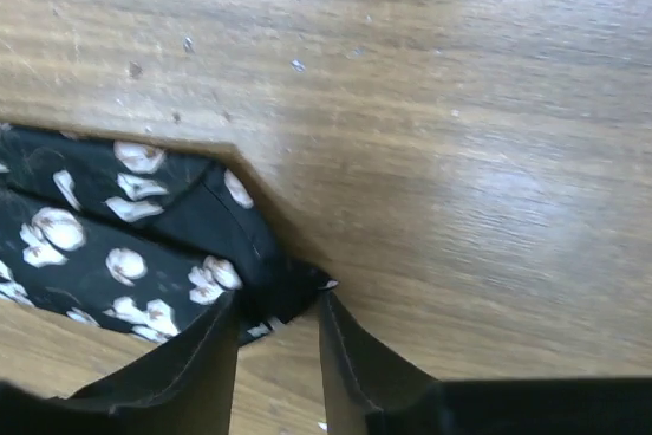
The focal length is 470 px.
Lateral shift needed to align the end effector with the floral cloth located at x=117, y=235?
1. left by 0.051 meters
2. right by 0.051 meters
1. left by 0.051 meters
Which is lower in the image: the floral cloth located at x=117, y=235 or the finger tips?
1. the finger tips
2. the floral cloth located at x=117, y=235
1. the finger tips
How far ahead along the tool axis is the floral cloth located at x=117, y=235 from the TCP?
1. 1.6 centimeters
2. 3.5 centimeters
1. 1.6 centimeters
